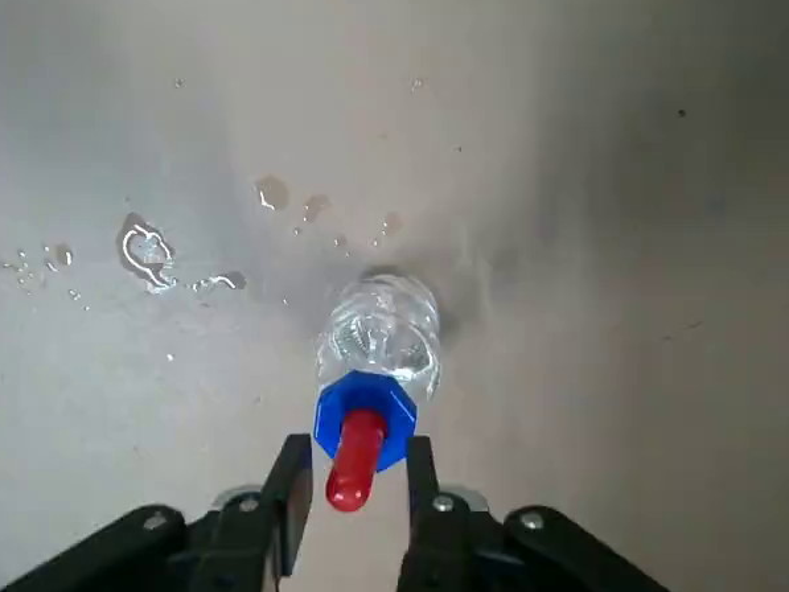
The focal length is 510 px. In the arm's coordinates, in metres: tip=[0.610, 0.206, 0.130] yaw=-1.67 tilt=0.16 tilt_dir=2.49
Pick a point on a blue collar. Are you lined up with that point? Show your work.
Blue collar: pixel (395, 407)
Going straight down, the gripper lands at: (360, 460)
Offset right in the picture ≈ 0.008 m
Offset up in the picture ≈ 0.007 m
Picture right, in the arm's axes = (cos(yaw), sin(yaw)) = (cos(-1.67), sin(-1.67)) = (-0.099, -0.995)
Picture up, in the arm's axes = (-sin(yaw), cos(yaw)) = (0.995, -0.099)
Move = offset right × picture right + offset up × picture up = 0.008 × (-0.099, -0.995) + 0.007 × (0.995, -0.099) = (0.006, -0.009) m
Target = tip + move = (0.610, 0.206) + (0.006, -0.009) = (0.616, 0.197) m
Length of the move = √(0.006² + (-0.009)²) = 0.011 m
Lined up (within 0.02 m)? 0.011 < 0.02, so yes
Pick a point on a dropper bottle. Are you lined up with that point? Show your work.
Dropper bottle: pixel (381, 332)
Going straight down, the gripper lands at: (360, 460)
Offset right in the picture ≈ 0.000 m
Offset up in the picture ≈ 0.019 m
Picture right, in the arm's axes = (cos(yaw), sin(yaw)) = (cos(-1.67), sin(-1.67)) = (-0.099, -0.995)
Picture up, in the arm's axes = (-sin(yaw), cos(yaw)) = (0.995, -0.099)
Move = offset right × picture right + offset up × picture up = 0.000 × (-0.099, -0.995) + 0.019 × (0.995, -0.099) = (0.019, -0.002) m
Target = tip + move = (0.610, 0.206) + (0.019, -0.002) = (0.629, 0.204) m
Length of the move = √(0.019² + (-0.002)²) = 0.019 m
Lined up (within 0.02 m)? 0.019 < 0.02, so yes
